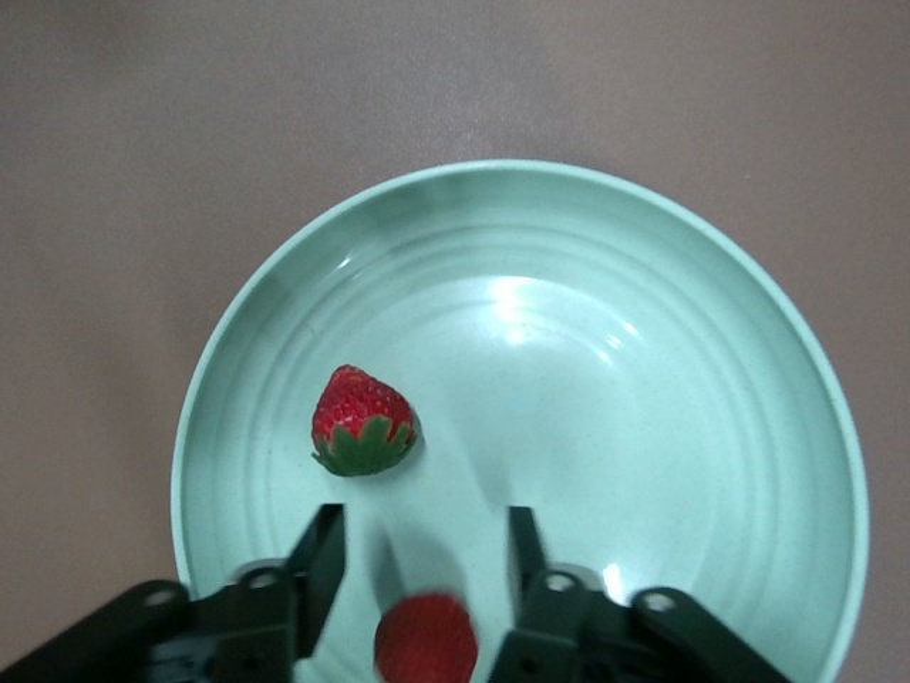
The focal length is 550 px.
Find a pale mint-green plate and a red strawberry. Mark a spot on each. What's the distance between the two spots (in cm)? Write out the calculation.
Pale mint-green plate: pixel (605, 370), depth: about 17.5 cm
Red strawberry: pixel (364, 434), depth: about 15.9 cm
Difference across the image: about 7.6 cm
Depth difference = 17.5 - 15.9 = 1.6 cm
Distance = sqrt(difference across the image^2 + depth difference^2) = sqrt(7.6^2 + 1.6^2) = 7.8 cm
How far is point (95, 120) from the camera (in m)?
0.210
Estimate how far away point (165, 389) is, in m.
0.201
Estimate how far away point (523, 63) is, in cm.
18.8
